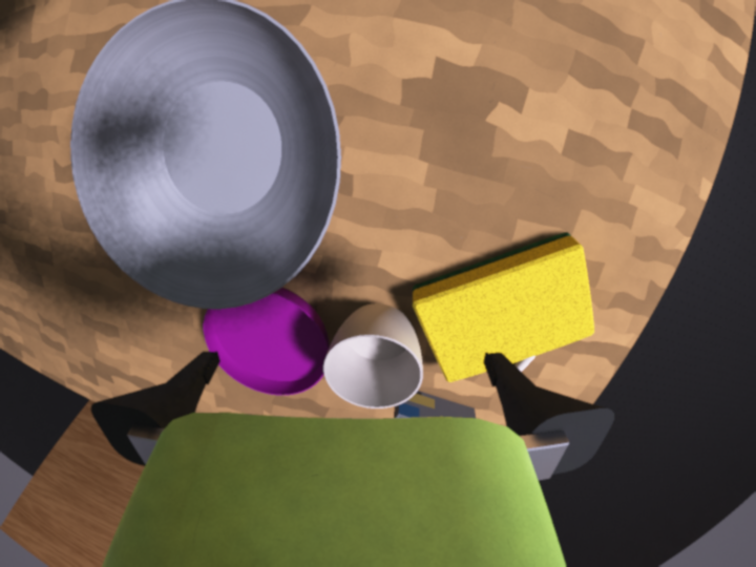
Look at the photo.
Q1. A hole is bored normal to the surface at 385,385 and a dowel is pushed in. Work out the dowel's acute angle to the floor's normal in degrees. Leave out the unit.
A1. 83

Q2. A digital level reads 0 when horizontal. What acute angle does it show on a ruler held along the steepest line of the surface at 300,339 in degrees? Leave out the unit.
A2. 0

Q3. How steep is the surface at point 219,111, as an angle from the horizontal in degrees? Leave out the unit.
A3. 0

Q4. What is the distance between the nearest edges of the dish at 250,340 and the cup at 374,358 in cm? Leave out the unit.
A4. 0.8

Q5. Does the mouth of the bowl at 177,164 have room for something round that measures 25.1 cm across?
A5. No

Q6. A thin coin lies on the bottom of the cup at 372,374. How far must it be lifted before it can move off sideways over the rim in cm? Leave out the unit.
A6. 4.3

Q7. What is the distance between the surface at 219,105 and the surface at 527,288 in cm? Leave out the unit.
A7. 21.9

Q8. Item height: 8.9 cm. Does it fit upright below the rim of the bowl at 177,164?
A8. No

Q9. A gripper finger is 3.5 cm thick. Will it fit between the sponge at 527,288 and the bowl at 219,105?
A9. Yes

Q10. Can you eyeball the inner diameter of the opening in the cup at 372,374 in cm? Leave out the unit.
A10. 5.9

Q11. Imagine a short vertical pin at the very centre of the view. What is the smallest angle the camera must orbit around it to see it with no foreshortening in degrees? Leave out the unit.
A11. 62

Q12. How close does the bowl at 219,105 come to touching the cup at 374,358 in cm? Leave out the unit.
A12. 4.8

